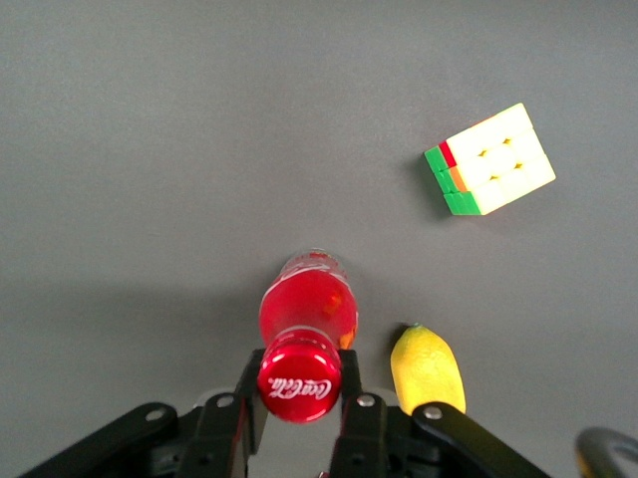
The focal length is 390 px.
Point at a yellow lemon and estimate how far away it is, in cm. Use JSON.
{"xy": [428, 367], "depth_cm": 26.8}
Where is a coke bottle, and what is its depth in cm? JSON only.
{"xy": [306, 311], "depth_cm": 16.3}
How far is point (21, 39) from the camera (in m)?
0.285
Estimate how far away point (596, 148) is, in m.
0.306
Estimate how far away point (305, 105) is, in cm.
29.6
